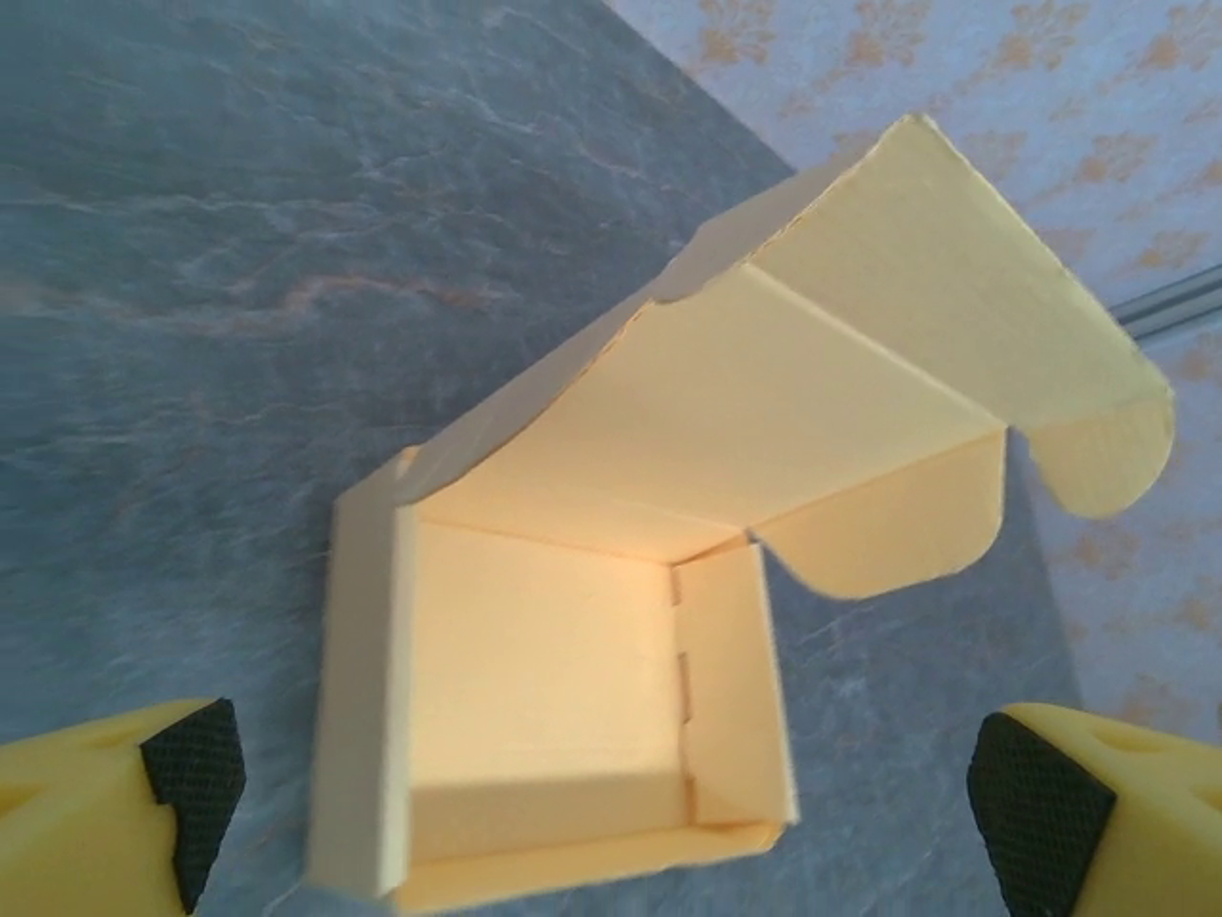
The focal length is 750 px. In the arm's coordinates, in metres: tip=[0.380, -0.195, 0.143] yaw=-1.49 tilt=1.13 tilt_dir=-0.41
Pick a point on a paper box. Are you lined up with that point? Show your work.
Paper box: pixel (554, 715)
Going straight down, the gripper lands at: (226, 788)
Offset right in the image ≈ 0.097 m
Offset up in the image ≈ 0.026 m
Image right, in the arm's axes = (cos(yaw), sin(yaw)) = (cos(-1.49), sin(-1.49)) = (0.081, -0.997)
Image up, in the arm's axes = (-sin(yaw), cos(yaw)) = (0.997, 0.081)
Move = offset right × image right + offset up × image up = 0.097 × (0.081, -0.997) + 0.026 × (0.997, 0.081) = (0.034, -0.095) m
Goal = tip + move = (0.380, -0.195) + (0.034, -0.095) = (0.414, -0.290) m
Distance to move = √(0.034² + (-0.095)²) = 0.101 m
Lined up (within 0.02 m)? 0.101 ≥ 0.02, so no
